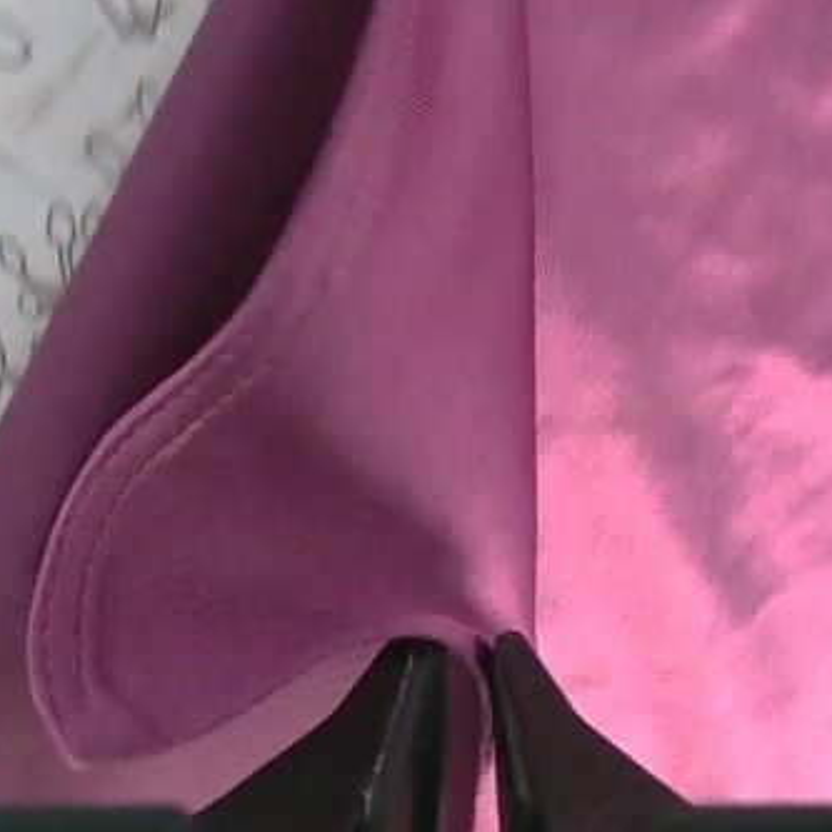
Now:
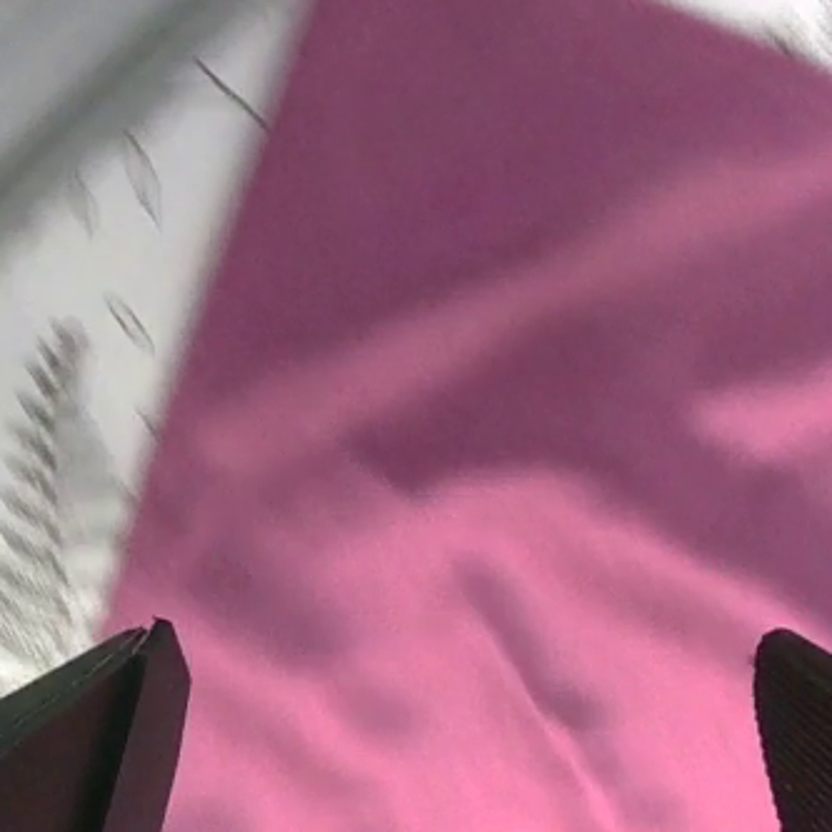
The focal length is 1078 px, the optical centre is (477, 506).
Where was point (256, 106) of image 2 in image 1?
out of view
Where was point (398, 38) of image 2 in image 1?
out of view
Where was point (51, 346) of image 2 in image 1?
out of view
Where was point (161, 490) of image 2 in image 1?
out of view
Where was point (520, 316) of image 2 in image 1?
out of view
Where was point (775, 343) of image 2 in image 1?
out of view
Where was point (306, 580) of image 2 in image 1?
out of view
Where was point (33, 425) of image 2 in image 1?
out of view
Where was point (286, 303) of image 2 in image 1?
out of view
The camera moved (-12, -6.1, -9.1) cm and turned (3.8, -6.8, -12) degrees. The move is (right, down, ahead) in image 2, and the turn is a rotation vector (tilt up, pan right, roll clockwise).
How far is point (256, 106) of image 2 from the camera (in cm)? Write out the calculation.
Same point in image 1: out of view, so can't triangulate
Estimated depth ≈ 14.8 cm
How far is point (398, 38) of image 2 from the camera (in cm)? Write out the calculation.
Same point in image 1: out of view, so can't triangulate
Estimated depth ≈ 15.0 cm
